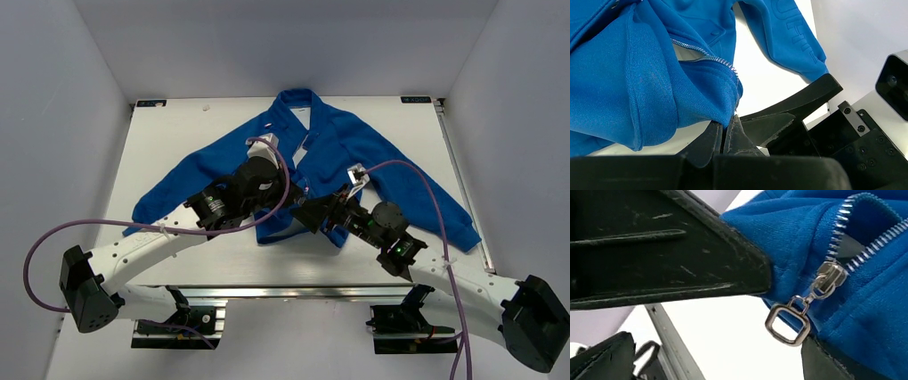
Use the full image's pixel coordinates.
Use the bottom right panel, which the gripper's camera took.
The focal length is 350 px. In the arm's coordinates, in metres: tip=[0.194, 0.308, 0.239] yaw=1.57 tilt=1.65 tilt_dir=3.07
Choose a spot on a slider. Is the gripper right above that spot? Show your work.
Slider: at (829, 274)
Going straight down, the gripper lands at: (717, 341)
Gap right in the image ≈ 0.055 m
Gap up in the image ≈ -0.001 m
Image right, in the arm's axes = (cos(yaw), sin(yaw)) = (cos(1.57), sin(1.57)) = (0.001, 1.000)
Image up, in the arm's axes = (-sin(yaw), cos(yaw)) = (-1.000, 0.001)
Move = gap right × image right + gap up × image up = 0.055 × (0.001, 1.000) + (-0.001) × (-1.000, 0.001) = (0.001, 0.055) m
New position = tip + move = (0.194, 0.308) + (0.001, 0.055) = (0.195, 0.363) m
Distance to move = √(0.001² + 0.055²) = 0.055 m
Lined up (within 0.02 m)? 0.055 ≥ 0.02, so no
